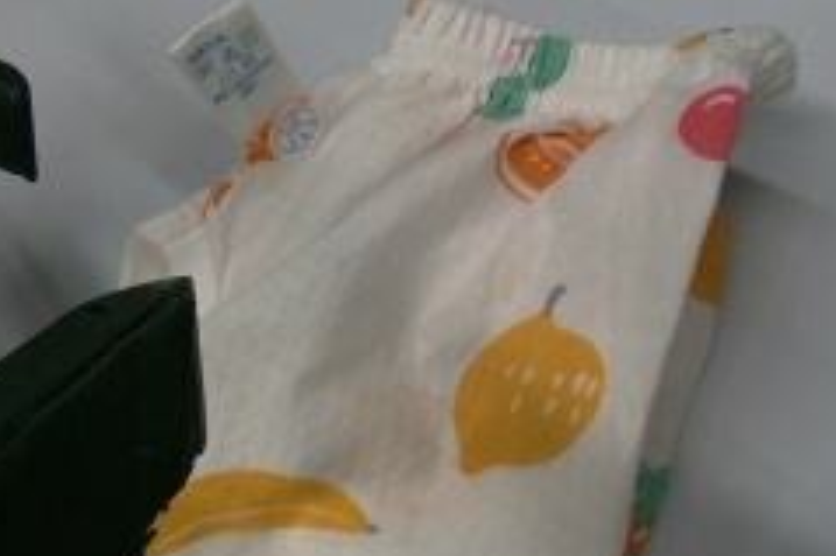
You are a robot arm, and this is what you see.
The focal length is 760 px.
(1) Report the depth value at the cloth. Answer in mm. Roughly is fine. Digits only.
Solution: 157
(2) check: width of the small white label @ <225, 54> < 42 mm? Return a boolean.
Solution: True
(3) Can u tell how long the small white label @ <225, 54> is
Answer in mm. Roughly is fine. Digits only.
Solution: 27
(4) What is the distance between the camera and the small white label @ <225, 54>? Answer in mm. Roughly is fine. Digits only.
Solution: 170
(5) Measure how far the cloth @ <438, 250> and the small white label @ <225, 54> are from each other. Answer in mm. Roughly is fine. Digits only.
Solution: 67
